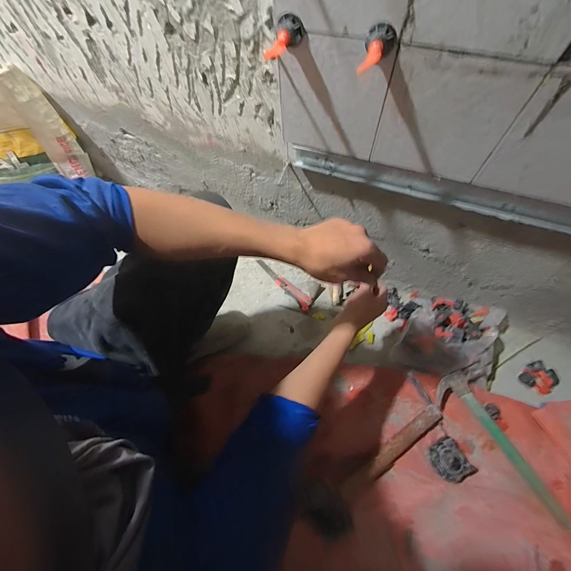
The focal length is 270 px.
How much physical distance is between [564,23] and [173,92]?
518 millimetres

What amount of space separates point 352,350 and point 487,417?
11.81 inches

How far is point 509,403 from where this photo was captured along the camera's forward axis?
1.880 ft

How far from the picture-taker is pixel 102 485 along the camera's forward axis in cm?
16.0

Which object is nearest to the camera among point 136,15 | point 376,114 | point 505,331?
point 376,114

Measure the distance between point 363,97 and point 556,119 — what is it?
21.1 cm

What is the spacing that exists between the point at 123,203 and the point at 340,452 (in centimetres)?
55.3

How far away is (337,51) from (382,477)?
0.72m

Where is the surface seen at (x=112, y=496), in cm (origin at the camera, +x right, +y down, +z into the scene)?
(-10.3, 12.6, 16.1)

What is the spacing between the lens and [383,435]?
56.6cm

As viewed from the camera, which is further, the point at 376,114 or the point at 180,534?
the point at 376,114

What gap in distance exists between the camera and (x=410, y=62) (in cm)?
30.1

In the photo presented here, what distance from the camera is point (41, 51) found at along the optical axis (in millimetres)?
519

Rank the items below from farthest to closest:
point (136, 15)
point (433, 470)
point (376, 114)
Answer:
point (433, 470) > point (136, 15) > point (376, 114)

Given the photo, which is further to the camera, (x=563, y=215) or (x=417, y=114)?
(x=563, y=215)

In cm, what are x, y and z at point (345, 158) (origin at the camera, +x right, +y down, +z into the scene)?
(10.3, -21.8, 46.4)

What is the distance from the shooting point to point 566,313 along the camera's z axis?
544mm

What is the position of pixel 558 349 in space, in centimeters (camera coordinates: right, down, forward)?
(63.5, 14.8, 62.7)

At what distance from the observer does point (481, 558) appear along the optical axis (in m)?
0.46

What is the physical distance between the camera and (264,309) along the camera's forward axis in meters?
0.73

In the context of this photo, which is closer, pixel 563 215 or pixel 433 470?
pixel 563 215

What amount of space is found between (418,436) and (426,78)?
0.62m

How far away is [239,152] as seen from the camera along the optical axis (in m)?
0.54
